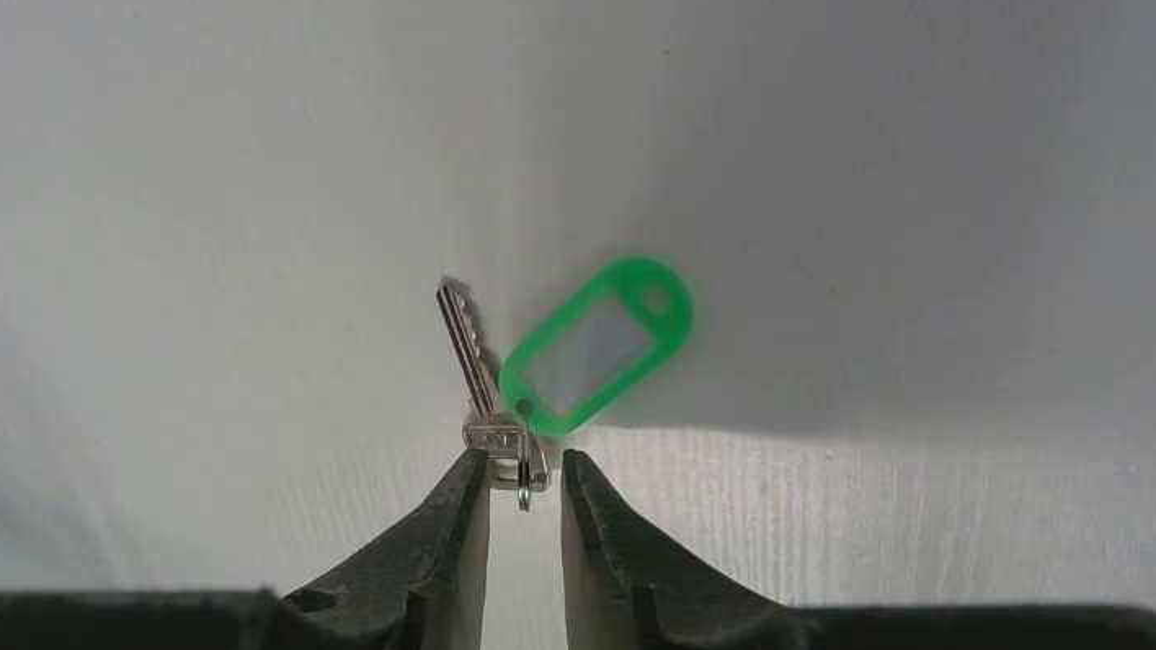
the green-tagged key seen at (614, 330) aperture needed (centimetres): 2.2
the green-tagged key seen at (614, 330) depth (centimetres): 14.5
